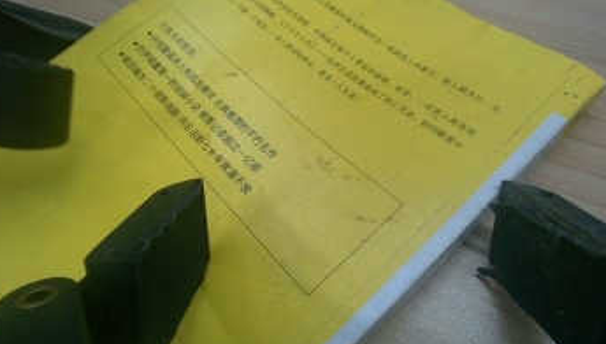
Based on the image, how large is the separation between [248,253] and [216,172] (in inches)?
0.98

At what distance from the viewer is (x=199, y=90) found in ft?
0.395

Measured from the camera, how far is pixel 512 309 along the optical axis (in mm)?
91

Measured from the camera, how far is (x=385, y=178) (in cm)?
9.1

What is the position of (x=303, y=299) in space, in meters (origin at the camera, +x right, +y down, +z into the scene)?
(0.000, 0.027, 0.081)

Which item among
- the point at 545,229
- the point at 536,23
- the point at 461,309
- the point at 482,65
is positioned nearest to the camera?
the point at 545,229

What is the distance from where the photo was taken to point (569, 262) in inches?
2.49

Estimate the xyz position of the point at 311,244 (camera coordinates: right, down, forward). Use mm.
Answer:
(2, 17, 87)

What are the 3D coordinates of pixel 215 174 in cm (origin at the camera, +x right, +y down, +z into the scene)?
(-2.3, 0.1, 10.2)

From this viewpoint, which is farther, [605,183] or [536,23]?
[536,23]

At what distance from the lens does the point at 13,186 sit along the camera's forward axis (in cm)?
11.1

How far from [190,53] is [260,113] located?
0.133 feet

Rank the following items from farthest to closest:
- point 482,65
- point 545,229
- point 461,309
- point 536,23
point 536,23
point 482,65
point 461,309
point 545,229

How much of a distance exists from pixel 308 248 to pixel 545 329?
1.95 inches

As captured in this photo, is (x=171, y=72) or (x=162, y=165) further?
(x=171, y=72)

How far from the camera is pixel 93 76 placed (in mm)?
132

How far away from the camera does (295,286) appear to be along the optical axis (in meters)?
0.083

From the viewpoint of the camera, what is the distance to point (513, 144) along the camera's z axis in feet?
0.330

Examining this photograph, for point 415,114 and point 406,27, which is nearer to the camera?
point 415,114

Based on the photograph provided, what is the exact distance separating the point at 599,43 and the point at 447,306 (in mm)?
112

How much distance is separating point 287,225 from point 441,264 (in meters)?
0.042

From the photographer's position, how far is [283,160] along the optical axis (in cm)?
10.0

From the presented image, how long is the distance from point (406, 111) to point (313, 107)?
2.6cm
